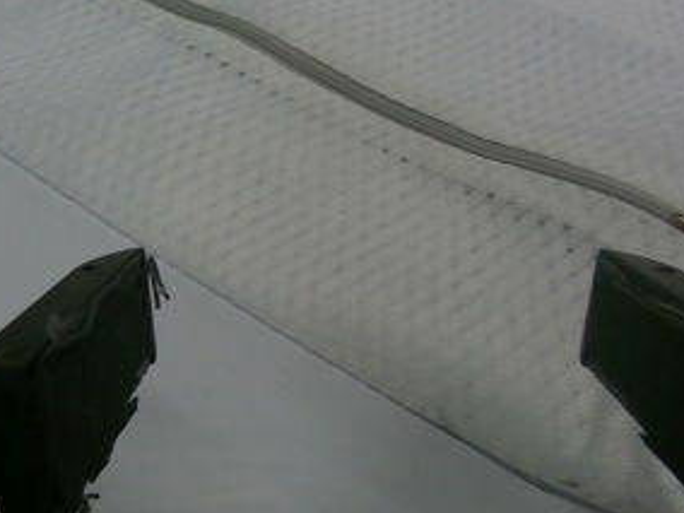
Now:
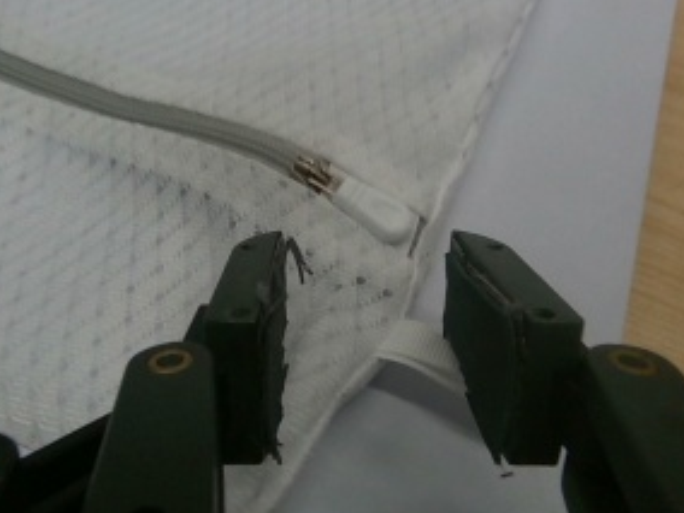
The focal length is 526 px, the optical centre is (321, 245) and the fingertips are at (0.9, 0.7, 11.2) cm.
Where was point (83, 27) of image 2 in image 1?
[429, 73]
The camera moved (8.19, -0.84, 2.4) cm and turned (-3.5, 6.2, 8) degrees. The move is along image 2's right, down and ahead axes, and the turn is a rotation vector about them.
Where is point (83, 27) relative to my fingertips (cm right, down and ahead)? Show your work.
In image 1: (429, 73)
Lens distortion: small
With the camera's turn undone = (429, 73) rotated by (3.5, -6.2, -8) degrees = (345, 30)
Disparity in x = 345 - 83 = 262 px
Pixels from centre = 345 - 321 = 24 px
Depth = (focal length × move right - pixels from centre × move ahead) / disparity = (526 × 8.19 - 24 × 2.4) / 262 = (4307.94 - 57.6) / 262 = 4250.34 / 262 = 16.2 cm
Right of the camera = (x - centre x) × depth / focal length = (83 - 321) × 16.2 / 526 = -7.3 cm
Down from the camera = (y - centre y) × depth / focal length = (27 - 245) × 16.2 / 526 = -6.7 cm
From the fingertips = (right, down, depth) - fingertips = (-7.3, -6.7, 16.2) - (0.9, 0.7, 11.2) = (-8.2, -7.4, 5.0) cm
Would the fingertips close on that exact spot? no
